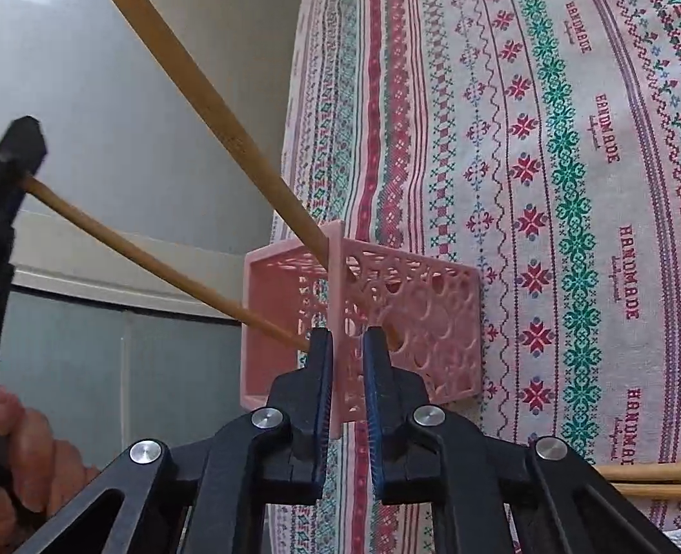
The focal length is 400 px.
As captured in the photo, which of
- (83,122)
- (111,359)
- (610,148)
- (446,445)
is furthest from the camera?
(83,122)

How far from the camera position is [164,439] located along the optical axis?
0.40 metres

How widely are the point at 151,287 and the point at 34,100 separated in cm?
37.2

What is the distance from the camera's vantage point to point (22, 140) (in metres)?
0.13

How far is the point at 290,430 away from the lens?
0.08 m

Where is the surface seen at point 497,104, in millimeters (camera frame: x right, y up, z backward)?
(95, 102, -210)

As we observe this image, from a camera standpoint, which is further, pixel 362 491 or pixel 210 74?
pixel 210 74

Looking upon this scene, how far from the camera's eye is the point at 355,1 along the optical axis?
342 mm

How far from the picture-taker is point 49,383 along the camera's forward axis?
328 millimetres

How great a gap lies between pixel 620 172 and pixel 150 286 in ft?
1.41

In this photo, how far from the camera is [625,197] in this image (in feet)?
0.47

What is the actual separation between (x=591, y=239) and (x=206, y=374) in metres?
0.43

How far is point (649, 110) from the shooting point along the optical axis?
0.13 meters

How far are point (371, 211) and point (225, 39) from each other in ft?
2.01

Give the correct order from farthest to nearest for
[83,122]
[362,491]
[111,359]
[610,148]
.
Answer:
[83,122] > [111,359] > [362,491] > [610,148]

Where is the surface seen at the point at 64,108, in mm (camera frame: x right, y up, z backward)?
(-425, 243, -456)

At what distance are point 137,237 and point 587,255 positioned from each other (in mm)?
427

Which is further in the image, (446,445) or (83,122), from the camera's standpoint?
(83,122)

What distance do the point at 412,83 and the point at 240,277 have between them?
310 millimetres

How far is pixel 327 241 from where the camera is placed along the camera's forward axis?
0.14m

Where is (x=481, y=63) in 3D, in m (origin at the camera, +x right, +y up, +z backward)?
(0.092, 0.137, -0.219)

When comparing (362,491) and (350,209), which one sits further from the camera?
(350,209)

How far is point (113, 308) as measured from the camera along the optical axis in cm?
38.7
